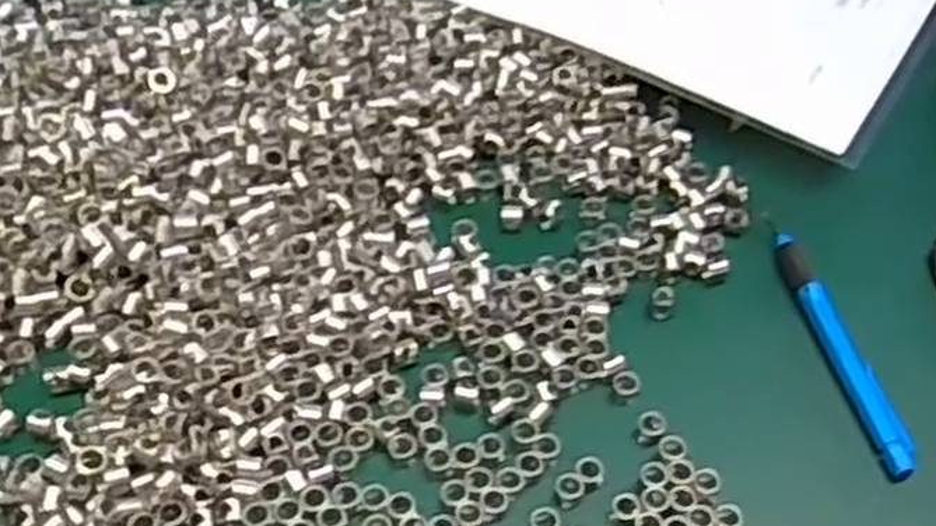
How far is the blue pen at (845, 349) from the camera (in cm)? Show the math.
Opposite edges: (775, 236), (910, 478)
Real size parallel to the image plane ≈ 10.9 cm
Size in pixels = sqrt((910 - 775)^2 + (478 - 236)^2) = 277 px
Focal length ≈ 1110 px
Depth = focal length * real size / size in pixels = 1110 * 10.9 / 277 = 43.7 cm
